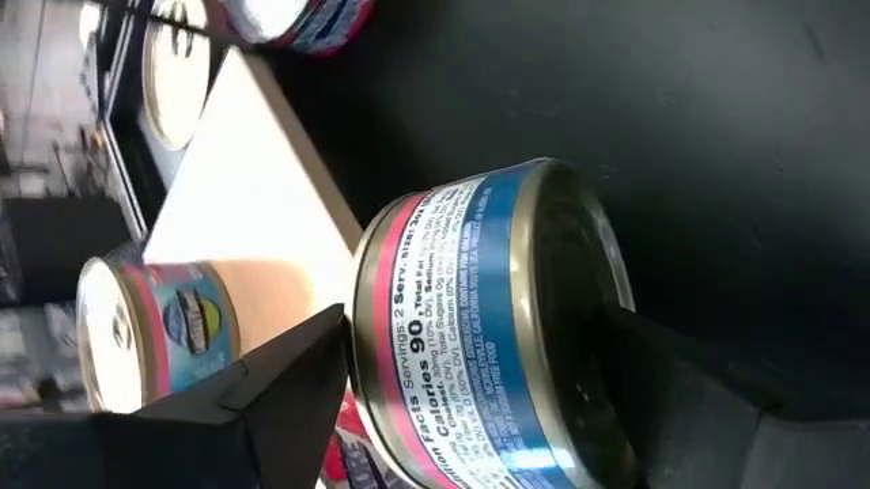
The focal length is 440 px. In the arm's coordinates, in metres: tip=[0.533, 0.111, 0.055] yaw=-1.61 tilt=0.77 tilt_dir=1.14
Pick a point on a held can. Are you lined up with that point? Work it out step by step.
Held can: at (490, 326)
Spot straight below the gripper: (478, 324)
Gap right in the picture ≈ 0.019 m
Gap up in the picture ≈ 0.007 m
Picture right, in the arm's axes = (cos(yaw), sin(yaw)) = (cos(-1.61), sin(-1.61)) = (-0.039, -0.999)
Picture up, in the arm's axes = (-sin(yaw), cos(yaw)) = (0.999, -0.039)
Move = gap right × picture right + gap up × picture up = 0.019 × (-0.039, -0.999) + 0.007 × (0.999, -0.039) = (0.006, -0.019) m
New position = tip + move = (0.533, 0.111) + (0.006, -0.019) = (0.539, 0.092) m
Length of the move = √(0.006² + (-0.019)²) = 0.01992 m
Lined up (within 0.02 m)? 0.01992 < 0.02, so yes
